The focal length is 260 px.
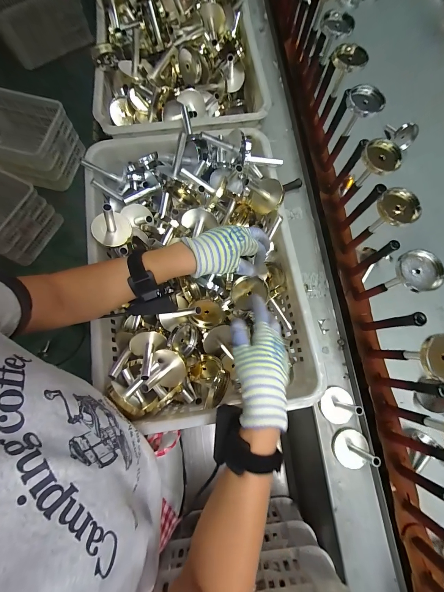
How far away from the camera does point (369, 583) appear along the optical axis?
1.386 feet

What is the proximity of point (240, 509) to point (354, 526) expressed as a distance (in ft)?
1.076

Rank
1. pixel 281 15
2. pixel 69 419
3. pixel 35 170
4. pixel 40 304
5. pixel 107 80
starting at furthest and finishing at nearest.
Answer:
pixel 35 170 → pixel 281 15 → pixel 107 80 → pixel 40 304 → pixel 69 419

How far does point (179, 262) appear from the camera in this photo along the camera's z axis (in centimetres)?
35.4

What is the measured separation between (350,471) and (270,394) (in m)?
0.309

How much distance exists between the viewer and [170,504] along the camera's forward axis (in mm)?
386

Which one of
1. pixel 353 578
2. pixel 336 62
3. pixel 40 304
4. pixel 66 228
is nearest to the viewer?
pixel 40 304

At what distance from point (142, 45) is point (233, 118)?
318 mm

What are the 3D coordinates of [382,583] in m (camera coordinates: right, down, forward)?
(0.268, 0.480, 0.426)

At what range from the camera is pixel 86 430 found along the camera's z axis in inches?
9.39

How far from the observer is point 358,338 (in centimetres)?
52.0

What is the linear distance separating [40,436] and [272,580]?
41.9cm

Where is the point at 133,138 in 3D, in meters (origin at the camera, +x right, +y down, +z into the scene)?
(-0.176, -0.315, 0.509)

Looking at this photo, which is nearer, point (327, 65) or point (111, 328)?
point (111, 328)

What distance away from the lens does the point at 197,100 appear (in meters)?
0.579

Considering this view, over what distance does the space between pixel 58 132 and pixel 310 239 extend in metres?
1.711

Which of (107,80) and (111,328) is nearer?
(111,328)

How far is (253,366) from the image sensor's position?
0.317 metres

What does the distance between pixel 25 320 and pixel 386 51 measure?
129.6cm

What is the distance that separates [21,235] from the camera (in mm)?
1284

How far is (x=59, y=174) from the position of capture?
4.761 feet

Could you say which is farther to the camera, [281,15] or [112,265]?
[281,15]

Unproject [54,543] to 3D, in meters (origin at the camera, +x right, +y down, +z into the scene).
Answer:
(-0.108, 0.160, 0.165)
